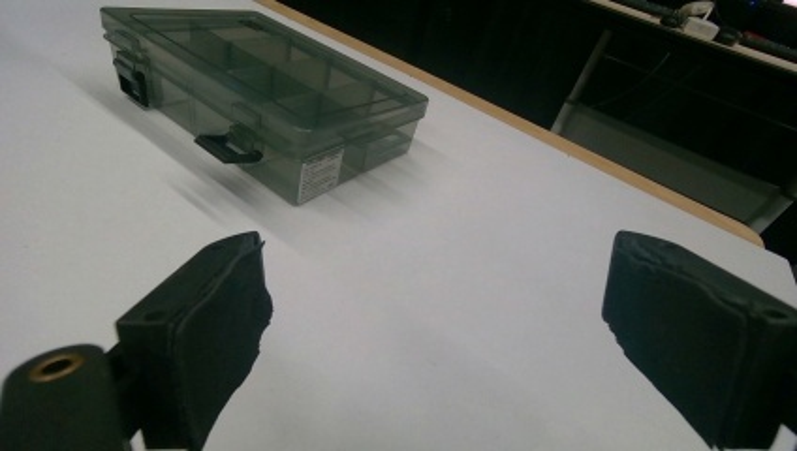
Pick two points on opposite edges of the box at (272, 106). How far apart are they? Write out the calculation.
Physical size: about 21.6 cm
Edge pixels: (102, 21), (382, 161)
Size in the image = sqrt((382 - 102)^2 + (161 - 21)^2) = 313 px
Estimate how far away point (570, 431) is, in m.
0.174
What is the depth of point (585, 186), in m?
0.366
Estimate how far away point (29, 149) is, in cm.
22.8
